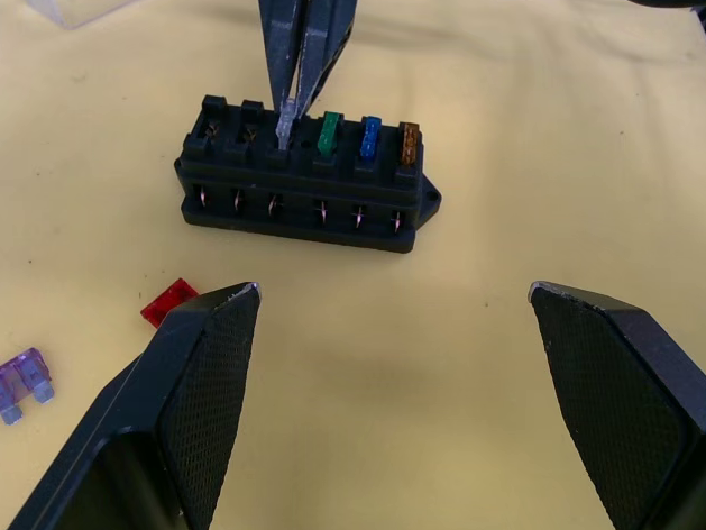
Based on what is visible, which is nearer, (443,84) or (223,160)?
(223,160)

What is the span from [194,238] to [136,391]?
13.3 centimetres

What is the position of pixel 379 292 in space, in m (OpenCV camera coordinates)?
(0.010, 0.011, 0.174)

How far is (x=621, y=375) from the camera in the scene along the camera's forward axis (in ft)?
0.227

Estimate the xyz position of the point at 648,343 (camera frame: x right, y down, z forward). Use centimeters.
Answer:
(4.6, 1.2, 6.8)

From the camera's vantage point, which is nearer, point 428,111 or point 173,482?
point 173,482

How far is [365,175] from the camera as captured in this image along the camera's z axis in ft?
0.531

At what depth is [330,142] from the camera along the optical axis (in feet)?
0.535

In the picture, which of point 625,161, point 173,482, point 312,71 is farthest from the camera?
point 625,161

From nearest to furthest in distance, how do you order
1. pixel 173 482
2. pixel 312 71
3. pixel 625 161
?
pixel 173 482
pixel 312 71
pixel 625 161

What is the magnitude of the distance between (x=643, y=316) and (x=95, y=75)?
273 millimetres

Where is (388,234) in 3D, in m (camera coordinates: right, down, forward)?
(0.014, -0.012, 0.178)

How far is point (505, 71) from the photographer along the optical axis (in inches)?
10.01

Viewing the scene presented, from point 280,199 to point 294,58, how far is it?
51mm

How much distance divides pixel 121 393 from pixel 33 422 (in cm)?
11.5

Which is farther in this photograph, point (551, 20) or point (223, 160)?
point (551, 20)

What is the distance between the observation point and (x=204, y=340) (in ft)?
0.230

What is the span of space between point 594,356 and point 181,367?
69 millimetres

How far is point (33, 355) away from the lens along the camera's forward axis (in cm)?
15.3

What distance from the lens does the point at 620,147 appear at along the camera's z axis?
0.225m

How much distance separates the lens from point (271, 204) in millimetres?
172

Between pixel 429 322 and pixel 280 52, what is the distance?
111 millimetres

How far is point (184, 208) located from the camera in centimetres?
17.8
